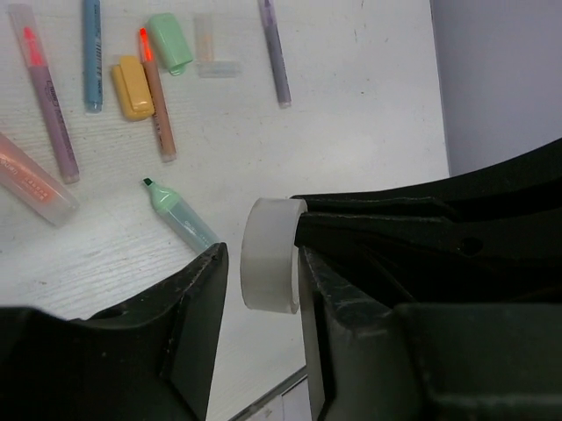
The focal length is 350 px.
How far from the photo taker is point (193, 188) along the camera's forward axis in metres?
0.313

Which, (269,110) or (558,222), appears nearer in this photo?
(558,222)

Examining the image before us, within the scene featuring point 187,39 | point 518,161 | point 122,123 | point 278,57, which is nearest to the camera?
point 518,161

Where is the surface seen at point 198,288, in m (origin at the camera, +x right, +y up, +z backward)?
(-0.022, -0.021, -0.099)

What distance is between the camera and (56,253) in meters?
0.253

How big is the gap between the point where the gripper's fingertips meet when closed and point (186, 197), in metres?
0.179

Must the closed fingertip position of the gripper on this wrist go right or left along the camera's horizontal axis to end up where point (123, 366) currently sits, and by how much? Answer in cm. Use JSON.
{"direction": "left", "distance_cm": 1.9}

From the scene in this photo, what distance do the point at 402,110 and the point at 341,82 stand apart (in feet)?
0.428

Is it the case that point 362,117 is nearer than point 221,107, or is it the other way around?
point 221,107

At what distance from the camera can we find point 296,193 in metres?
0.386

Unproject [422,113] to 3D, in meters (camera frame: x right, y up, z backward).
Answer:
(0.227, 0.153, -0.524)

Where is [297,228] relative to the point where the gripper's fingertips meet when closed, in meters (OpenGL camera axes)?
(0.016, 0.010, -0.005)

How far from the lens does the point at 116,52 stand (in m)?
0.268

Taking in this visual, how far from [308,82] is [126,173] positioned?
224mm

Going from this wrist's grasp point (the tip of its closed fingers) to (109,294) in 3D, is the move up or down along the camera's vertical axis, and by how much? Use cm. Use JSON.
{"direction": "down", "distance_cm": 4.8}

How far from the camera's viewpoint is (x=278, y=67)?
352 mm

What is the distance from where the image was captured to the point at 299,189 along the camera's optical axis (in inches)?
15.24

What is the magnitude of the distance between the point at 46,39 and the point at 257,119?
182 mm

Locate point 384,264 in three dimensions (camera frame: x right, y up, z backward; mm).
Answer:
(47, -22, -147)

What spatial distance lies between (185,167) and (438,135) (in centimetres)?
43.5

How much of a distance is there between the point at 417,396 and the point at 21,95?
292 millimetres

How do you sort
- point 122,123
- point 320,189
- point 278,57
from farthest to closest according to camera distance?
point 320,189 > point 278,57 > point 122,123

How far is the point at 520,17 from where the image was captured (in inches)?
19.26

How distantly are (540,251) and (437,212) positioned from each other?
0.125 ft

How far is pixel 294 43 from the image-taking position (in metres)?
0.371

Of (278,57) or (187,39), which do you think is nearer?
(187,39)

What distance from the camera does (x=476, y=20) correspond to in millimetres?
529
